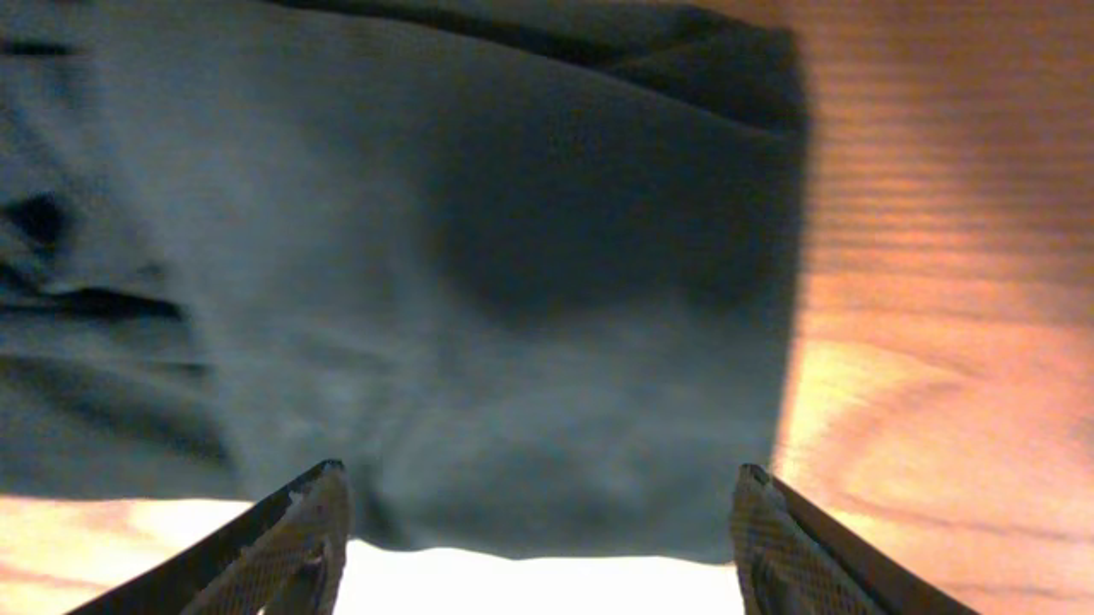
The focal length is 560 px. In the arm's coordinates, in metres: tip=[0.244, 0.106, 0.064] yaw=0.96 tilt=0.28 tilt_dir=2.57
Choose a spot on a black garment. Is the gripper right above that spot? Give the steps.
Black garment: at (400, 224)
Going straight down, the gripper lands at: (545, 392)
Offset right in the picture ~ -0.040 m
Offset up in the picture ~ 0.048 m
Picture right, in the arm's axes = (cos(yaw), sin(yaw)) = (cos(0.96), sin(0.96)) = (0.574, 0.819)
Picture up, in the arm's axes = (-sin(yaw), cos(yaw)) = (-0.819, 0.574)
Move = offset right * picture right + offset up * picture up = -0.040 * (0.574, 0.819) + 0.048 * (-0.819, 0.574) = (-0.062, -0.005) m
Target = tip + move = (0.244, 0.106) + (-0.062, -0.005) = (0.182, 0.101) m
Distance to move = sqrt((-0.062)**2 + (-0.005)**2) = 0.062 m
Lined up (within 0.02 m)? 0.062 >= 0.02, so no
